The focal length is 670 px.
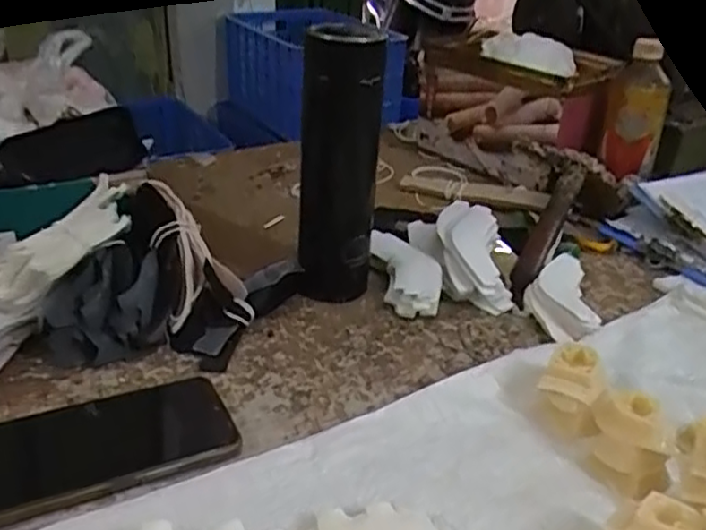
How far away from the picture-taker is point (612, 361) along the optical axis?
20.65 inches

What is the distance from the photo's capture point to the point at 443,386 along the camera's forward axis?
0.474 metres

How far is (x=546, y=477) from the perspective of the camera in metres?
0.421

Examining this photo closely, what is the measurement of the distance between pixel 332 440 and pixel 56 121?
1.164ft

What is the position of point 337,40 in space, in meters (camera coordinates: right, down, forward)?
(-0.013, -0.180, 0.537)

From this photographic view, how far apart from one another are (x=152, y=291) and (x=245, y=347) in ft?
0.273

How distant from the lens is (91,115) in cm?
59.3

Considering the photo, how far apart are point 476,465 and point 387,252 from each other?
0.267m

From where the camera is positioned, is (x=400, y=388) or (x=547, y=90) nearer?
(x=400, y=388)

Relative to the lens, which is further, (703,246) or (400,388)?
(703,246)

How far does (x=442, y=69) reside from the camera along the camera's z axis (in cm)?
90.5

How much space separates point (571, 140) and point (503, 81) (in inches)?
4.73

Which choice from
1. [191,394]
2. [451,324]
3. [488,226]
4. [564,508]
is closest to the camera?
[564,508]

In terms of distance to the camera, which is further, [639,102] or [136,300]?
[639,102]

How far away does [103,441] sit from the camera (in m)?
0.424

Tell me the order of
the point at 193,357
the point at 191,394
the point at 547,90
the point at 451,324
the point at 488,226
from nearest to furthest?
the point at 191,394, the point at 193,357, the point at 451,324, the point at 488,226, the point at 547,90

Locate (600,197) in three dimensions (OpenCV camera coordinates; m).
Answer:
(0.289, -0.079, 0.781)

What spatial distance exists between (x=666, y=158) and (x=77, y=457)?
76.6 cm

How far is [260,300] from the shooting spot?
560 mm

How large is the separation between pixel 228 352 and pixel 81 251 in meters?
0.136

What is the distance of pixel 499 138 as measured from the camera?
2.847 ft

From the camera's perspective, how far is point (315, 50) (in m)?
0.532

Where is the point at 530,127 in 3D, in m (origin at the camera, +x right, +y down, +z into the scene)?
(0.214, -0.166, 0.806)
